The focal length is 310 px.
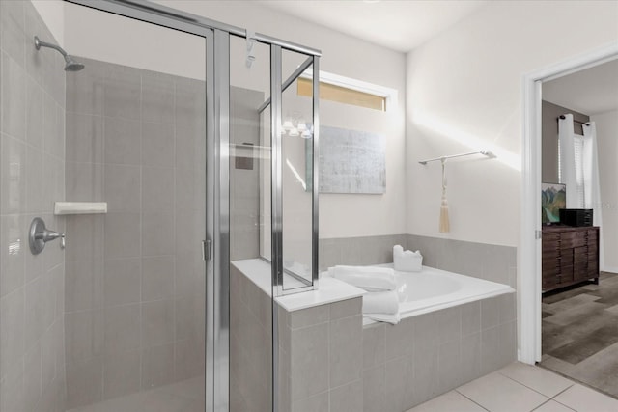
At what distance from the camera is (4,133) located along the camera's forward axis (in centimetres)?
101

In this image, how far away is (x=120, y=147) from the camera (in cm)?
126

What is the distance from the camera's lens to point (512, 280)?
7.36 feet

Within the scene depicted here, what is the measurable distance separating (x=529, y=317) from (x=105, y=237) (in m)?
2.64

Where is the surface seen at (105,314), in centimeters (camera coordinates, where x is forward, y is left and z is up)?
(127, 84, -45)

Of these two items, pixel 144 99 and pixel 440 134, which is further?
pixel 440 134

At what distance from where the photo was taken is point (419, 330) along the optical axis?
1.75 metres

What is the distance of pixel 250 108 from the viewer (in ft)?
4.68

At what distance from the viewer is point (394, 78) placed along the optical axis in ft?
10.3

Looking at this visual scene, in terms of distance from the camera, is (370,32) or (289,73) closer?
(289,73)

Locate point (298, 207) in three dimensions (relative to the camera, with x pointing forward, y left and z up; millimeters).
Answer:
(1506, 50, -9)

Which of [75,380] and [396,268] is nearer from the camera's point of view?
[75,380]

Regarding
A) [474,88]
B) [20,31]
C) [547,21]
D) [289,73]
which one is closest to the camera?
[20,31]

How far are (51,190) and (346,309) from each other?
50.5 inches

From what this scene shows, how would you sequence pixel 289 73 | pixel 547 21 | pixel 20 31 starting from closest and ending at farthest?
1. pixel 20 31
2. pixel 289 73
3. pixel 547 21

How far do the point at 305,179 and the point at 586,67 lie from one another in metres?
1.97

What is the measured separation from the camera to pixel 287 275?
1477mm

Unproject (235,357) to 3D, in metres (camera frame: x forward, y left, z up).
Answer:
(1.42, 0.34, -0.70)

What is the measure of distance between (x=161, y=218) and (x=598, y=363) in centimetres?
292

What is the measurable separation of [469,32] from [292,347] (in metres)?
2.81

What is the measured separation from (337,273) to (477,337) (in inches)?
38.9

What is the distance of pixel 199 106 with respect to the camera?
1.37 metres

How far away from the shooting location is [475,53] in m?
2.53
